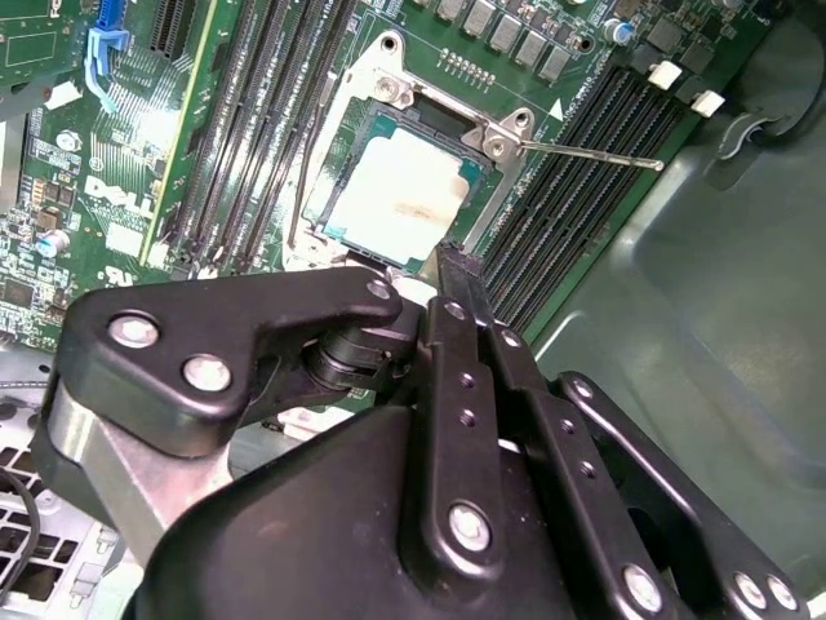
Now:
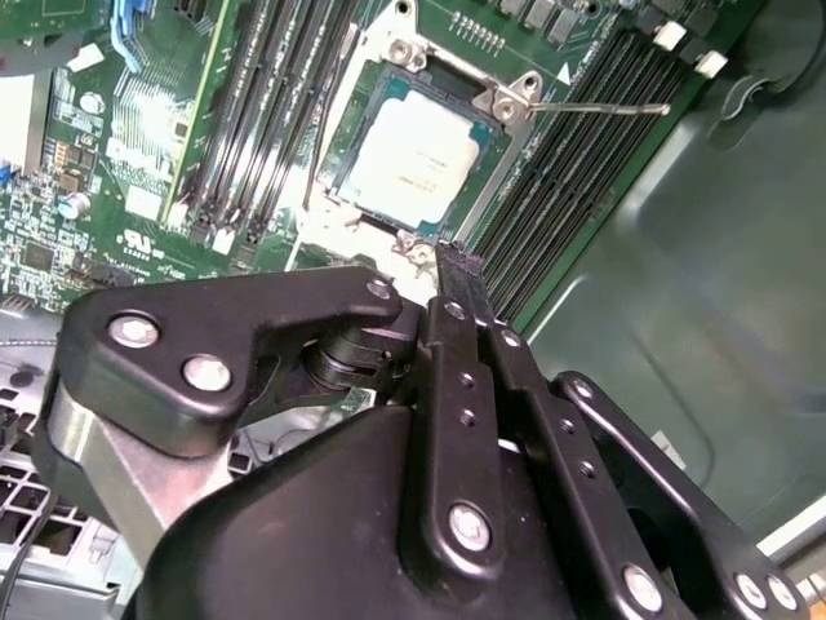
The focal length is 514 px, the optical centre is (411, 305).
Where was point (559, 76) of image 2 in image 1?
[551, 112]
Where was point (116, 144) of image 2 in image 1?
[95, 181]
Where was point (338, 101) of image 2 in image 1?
[323, 139]
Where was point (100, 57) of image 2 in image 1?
[76, 95]
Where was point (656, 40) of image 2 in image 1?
[651, 79]
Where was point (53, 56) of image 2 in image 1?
[24, 100]
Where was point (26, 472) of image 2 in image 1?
[6, 511]
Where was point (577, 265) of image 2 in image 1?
[572, 299]
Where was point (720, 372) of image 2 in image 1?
[716, 432]
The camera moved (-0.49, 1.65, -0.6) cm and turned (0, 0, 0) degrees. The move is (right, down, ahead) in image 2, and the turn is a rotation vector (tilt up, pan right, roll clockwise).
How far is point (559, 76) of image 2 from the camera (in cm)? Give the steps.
In image 1: (551, 112)
Lens distortion: small
Without the rotation = (551, 112) rotated by (0, 0, 0) degrees = (551, 112)
Parallax in y = 112 - 76 = 36 px
Pixels from centre = 112 - 305 = -193 px
Depth = (focal length × move down - pixels from centre × move ahead) / parallax = (514 × 1.65 - (-193) × (-0.6)) / 36 = (848.1 - 115.8) / 36 = 732.3 / 36 = 20.3 cm
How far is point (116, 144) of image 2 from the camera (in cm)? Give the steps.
In image 1: (95, 181)
Lens distortion: small
Without the rotation = (95, 181) rotated by (0, 0, 0) degrees = (95, 181)
Parallax in y = 181 - 144 = 37 px
Pixels from centre = 181 - 305 = -124 px
Depth = (focal length × move down - pixels from centre × move ahead) / parallax = (514 × 1.65 - (-124) × (-0.6)) / 37 = (848.1 - 74.4) / 37 = 773.7 / 37 = 20.9 cm
